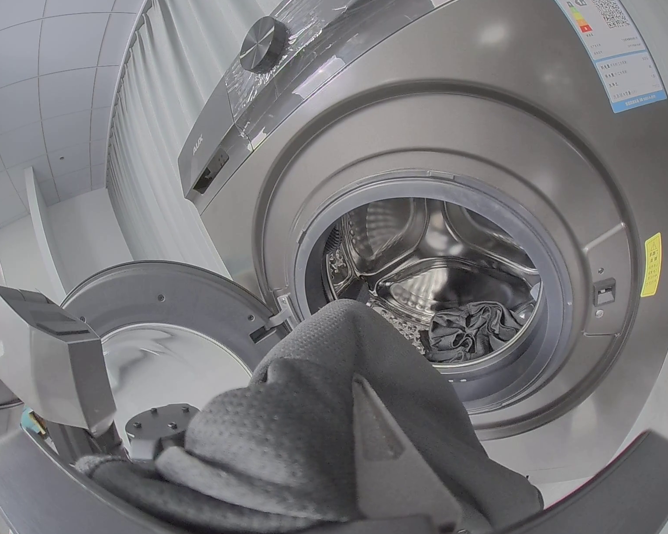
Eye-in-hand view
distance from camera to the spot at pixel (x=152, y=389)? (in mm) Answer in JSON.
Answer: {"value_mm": 242}
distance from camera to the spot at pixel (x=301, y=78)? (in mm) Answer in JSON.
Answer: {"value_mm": 162}
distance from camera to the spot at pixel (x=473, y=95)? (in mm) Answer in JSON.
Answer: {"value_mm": 116}
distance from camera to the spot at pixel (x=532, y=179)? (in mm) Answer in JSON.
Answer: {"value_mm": 125}
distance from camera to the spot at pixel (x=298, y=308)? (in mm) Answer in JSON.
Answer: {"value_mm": 325}
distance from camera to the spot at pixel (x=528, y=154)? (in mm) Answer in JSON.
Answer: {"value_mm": 117}
